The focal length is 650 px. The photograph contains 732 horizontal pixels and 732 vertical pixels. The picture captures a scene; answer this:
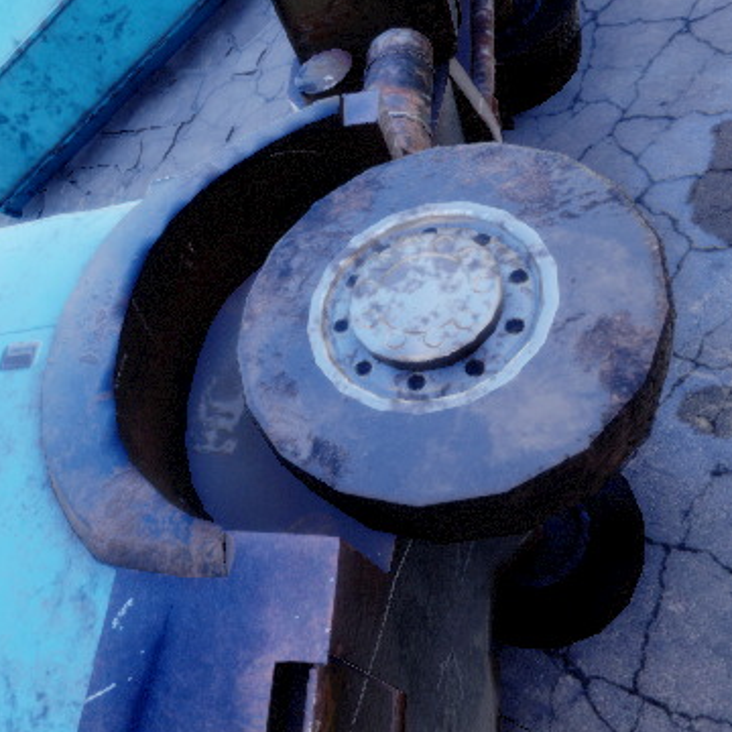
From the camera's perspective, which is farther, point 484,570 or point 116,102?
point 116,102

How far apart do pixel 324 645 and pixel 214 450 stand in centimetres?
106

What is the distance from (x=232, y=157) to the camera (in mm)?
2371

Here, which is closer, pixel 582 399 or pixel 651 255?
pixel 582 399

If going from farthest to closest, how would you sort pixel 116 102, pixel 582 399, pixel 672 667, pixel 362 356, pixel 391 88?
pixel 116 102 > pixel 672 667 > pixel 391 88 > pixel 362 356 > pixel 582 399

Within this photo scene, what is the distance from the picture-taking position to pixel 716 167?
4916 millimetres

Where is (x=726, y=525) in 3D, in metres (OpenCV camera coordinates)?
(1.93, 0.87, 3.89)

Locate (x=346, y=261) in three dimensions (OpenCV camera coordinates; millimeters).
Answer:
(-75, -348, 2160)

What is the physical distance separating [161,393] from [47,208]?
30.2 ft

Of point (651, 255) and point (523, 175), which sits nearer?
point (651, 255)

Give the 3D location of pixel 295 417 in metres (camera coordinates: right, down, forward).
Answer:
(-0.22, 0.15, 1.92)

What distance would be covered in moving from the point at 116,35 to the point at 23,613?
9.23m

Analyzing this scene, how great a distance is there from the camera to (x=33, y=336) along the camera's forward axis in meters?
2.34

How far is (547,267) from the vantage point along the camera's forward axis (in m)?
1.91

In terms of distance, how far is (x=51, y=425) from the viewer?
2015mm

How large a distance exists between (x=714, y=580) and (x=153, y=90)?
10.0m

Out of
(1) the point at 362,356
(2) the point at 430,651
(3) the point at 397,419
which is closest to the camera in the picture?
(3) the point at 397,419

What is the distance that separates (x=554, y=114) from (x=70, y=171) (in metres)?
7.97

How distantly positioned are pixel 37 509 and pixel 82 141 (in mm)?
9374

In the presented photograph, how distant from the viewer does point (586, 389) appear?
1.71 metres

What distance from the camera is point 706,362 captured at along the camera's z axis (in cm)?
434

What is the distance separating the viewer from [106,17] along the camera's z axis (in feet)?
28.1

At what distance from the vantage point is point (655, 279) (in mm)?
1801
